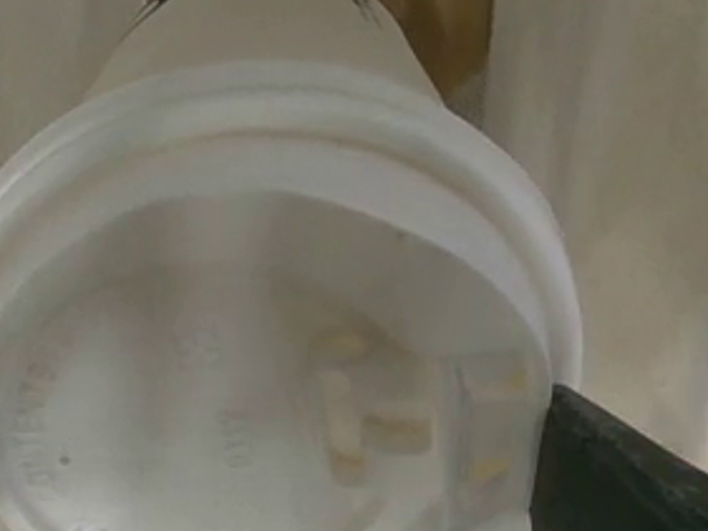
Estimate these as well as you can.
(1) How much distance separates the camera from the point at x=21, y=195? I need it in inches.
Solution: Approximately 5.1 in
(2) How far off is the point at x=333, y=489 from whoever took this picture? I need it in inches.
Solution: Approximately 5.6 in
(3) depth from camera for the point at x=132, y=421
I need it in inches.
Solution: Approximately 5.3 in
(4) How far is the point at x=230, y=192 from where the picture was taken? I need it in inches.
Solution: Approximately 4.9 in
(5) Can you see whether the point at x=568, y=366 or the point at x=636, y=507 is farther from the camera?
Solution: The point at x=568, y=366
(6) is the point at x=356, y=403 further away than 3 in from cam
Solution: Yep
(7) In three-dimensional space, how far apart are the point at x=636, y=507 and the point at x=230, y=192? I need it in inches.
Solution: Approximately 2.2 in
